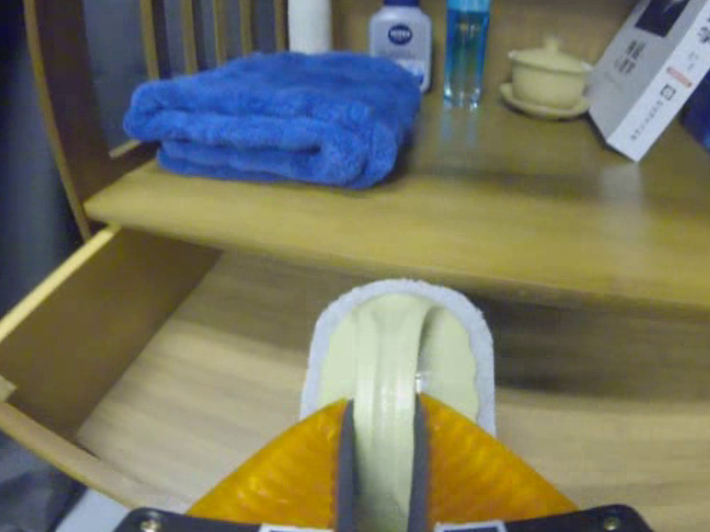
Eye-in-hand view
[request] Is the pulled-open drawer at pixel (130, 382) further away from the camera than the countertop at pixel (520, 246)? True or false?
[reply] true
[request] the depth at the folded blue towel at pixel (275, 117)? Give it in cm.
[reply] It's roughly 24.9cm from the lens.
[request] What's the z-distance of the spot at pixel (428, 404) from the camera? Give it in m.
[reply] The spot at pixel (428, 404) sits about 0.133m away.
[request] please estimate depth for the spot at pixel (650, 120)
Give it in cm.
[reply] Its depth is about 29.4cm.
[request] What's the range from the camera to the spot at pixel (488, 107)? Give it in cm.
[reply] 41.2cm.
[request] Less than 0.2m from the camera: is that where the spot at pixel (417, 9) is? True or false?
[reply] false
